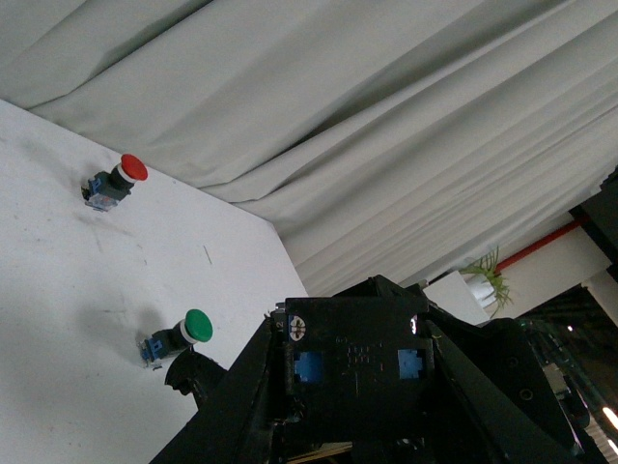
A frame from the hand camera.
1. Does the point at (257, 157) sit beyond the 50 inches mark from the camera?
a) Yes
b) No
b
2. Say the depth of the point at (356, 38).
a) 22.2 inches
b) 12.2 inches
a
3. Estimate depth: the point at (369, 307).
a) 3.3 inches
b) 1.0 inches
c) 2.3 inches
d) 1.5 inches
a
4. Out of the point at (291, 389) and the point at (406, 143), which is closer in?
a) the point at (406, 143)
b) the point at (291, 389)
b
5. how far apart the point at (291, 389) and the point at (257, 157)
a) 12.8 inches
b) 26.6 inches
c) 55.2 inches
b
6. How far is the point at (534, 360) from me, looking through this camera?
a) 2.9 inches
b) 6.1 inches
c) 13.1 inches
b
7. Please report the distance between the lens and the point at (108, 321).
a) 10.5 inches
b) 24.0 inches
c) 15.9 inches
c
